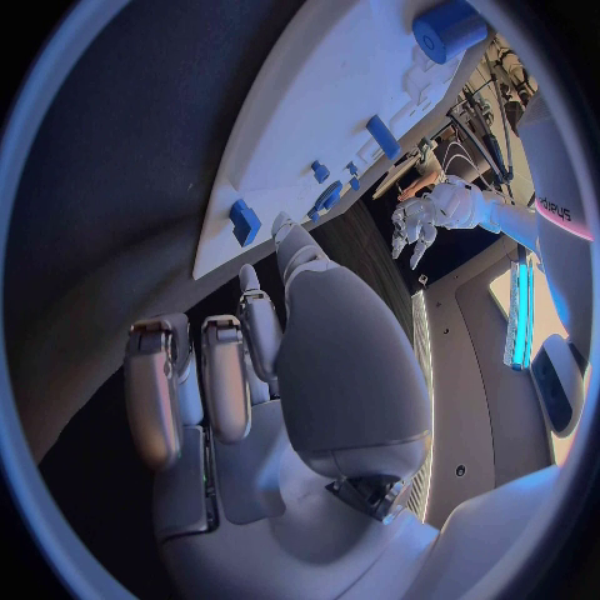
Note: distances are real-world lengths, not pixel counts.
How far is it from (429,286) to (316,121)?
3.426 metres

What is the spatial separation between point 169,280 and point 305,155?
0.514 ft

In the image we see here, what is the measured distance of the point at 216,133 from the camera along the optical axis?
0.067 m

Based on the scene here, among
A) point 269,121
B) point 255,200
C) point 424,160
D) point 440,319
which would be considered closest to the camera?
point 269,121

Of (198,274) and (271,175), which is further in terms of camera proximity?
(198,274)

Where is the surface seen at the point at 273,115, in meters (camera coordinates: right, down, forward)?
(-0.010, -0.070, 0.061)

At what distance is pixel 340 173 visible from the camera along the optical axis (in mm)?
237

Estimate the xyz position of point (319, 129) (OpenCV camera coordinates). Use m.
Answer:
(0.016, -0.093, 0.092)

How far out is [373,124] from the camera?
0.385 ft

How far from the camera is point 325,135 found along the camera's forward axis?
0.104 metres

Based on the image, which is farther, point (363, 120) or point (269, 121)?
point (363, 120)

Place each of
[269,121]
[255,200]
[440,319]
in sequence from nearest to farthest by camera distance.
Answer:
[269,121] → [255,200] → [440,319]

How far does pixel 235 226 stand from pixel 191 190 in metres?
0.046

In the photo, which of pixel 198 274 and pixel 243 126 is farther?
pixel 198 274

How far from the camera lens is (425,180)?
1.389m

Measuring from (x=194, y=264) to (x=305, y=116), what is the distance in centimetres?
15.3

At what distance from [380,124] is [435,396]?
6.921ft

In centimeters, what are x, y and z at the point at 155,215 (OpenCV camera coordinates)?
(-8.4, -4.1, 7.6)

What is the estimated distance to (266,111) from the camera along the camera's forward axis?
6.2 cm

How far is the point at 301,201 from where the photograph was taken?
234 millimetres

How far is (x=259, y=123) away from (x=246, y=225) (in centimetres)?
6.4

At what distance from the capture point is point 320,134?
0.323 feet

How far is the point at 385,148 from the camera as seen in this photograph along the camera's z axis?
0.124 meters
